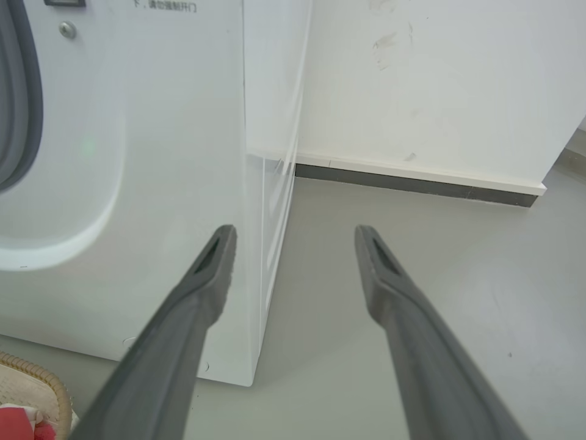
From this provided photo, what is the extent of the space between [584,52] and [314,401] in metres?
0.868

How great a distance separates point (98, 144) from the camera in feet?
0.672

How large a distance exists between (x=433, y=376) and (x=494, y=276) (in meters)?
0.737

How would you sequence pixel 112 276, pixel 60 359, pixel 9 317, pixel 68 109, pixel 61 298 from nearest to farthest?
pixel 68 109
pixel 112 276
pixel 61 298
pixel 9 317
pixel 60 359

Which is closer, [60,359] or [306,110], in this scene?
[60,359]

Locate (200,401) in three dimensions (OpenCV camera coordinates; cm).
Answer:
(-13.5, 26.5, 43.4)

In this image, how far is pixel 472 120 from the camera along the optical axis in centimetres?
72.2

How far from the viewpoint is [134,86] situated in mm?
155

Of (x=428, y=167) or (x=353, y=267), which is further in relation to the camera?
(x=428, y=167)

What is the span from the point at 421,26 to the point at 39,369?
0.847 metres

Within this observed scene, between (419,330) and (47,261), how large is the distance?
34.2 centimetres

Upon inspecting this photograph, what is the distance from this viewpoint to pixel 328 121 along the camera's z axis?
2.590ft

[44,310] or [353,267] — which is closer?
[44,310]

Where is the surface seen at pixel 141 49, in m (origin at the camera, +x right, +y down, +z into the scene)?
(-0.074, -0.083, 0.143)

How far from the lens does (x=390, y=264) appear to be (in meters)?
0.091

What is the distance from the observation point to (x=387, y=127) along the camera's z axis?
2.524 feet

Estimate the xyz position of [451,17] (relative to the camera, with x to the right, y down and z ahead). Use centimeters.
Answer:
(32.7, -41.9, 60.4)

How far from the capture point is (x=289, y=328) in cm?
53.8

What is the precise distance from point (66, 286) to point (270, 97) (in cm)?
28.1

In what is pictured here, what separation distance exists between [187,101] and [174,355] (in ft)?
0.441

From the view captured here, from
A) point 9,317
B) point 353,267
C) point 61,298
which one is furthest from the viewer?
point 353,267

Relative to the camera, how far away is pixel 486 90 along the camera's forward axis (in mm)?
676

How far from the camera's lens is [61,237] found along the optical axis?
27.9cm
